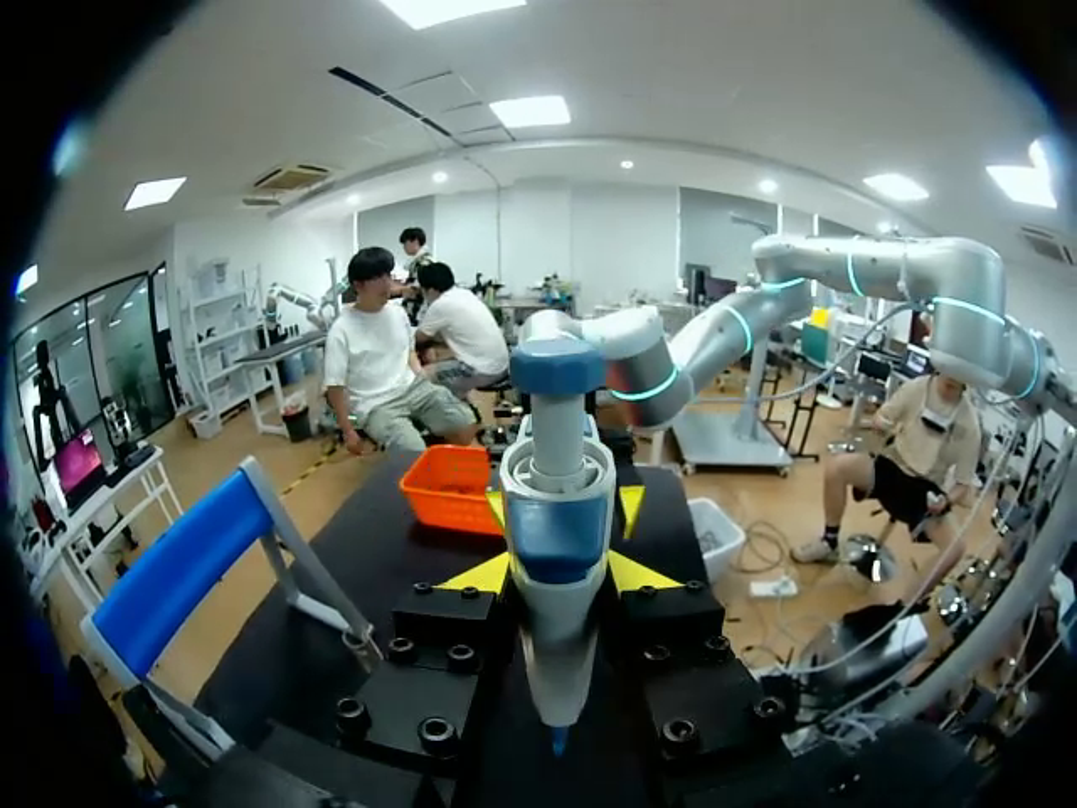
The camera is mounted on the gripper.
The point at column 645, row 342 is 0.33 m above the tabletop.
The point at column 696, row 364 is 0.29 m above the tabletop.
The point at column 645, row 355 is 0.31 m above the tabletop.
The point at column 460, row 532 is 0.00 m above the tabletop.
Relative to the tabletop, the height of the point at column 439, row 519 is 0.02 m.
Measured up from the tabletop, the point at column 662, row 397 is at 0.25 m.
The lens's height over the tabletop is 0.42 m.
